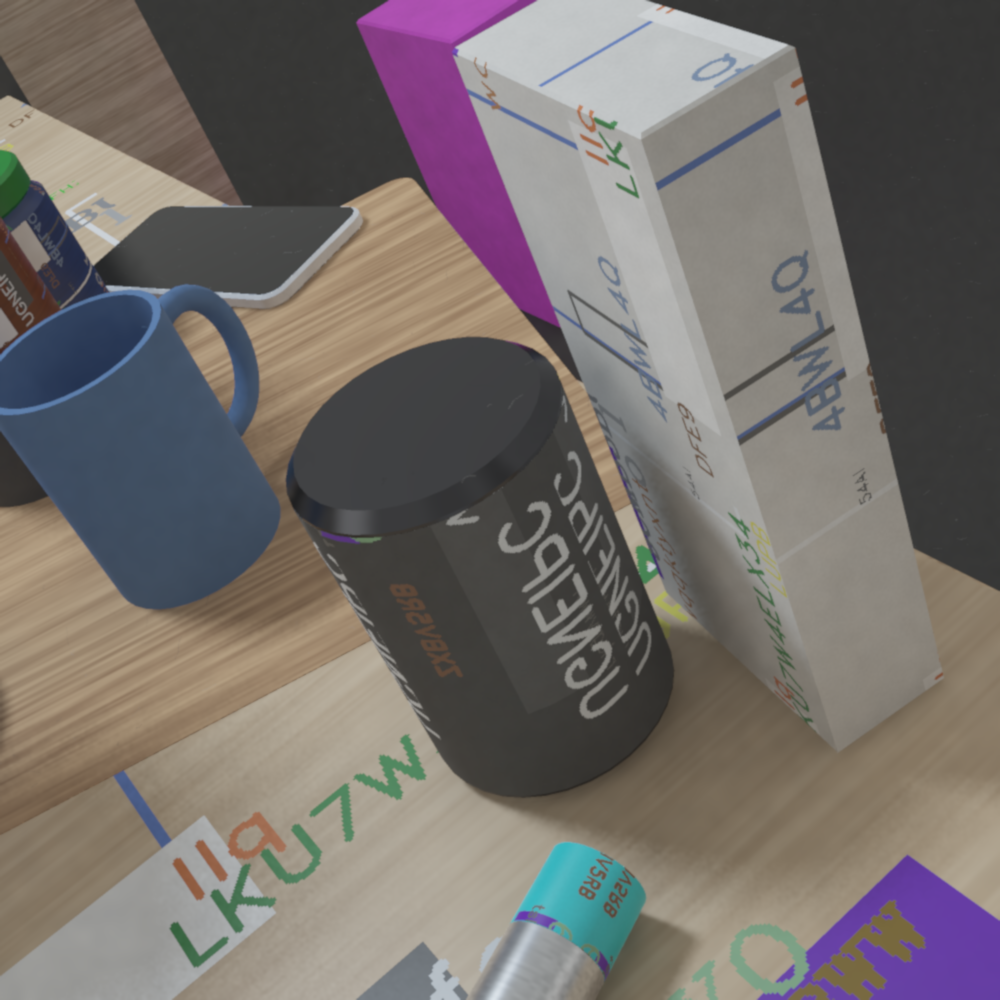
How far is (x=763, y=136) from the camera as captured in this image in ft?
0.88

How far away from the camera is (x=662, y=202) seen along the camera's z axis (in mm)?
263

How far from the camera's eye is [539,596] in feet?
1.12

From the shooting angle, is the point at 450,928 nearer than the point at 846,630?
No

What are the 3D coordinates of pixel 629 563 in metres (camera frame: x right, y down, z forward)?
(0.034, 0.017, 0.373)

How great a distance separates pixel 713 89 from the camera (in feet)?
0.85

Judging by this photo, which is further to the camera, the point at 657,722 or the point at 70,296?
the point at 70,296

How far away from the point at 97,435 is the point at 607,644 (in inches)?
7.91

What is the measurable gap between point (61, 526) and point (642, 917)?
33.6 centimetres

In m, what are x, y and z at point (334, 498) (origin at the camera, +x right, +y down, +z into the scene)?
(-0.039, 0.000, 0.334)

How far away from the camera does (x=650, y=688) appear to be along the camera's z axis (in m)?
0.38

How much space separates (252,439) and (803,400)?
1.077 ft

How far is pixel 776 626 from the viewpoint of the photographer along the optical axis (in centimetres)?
34.9

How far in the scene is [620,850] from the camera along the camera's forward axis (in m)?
0.37

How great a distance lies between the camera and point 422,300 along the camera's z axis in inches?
24.46

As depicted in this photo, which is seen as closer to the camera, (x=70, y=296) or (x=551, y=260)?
(x=551, y=260)

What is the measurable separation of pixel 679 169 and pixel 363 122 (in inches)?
123.92
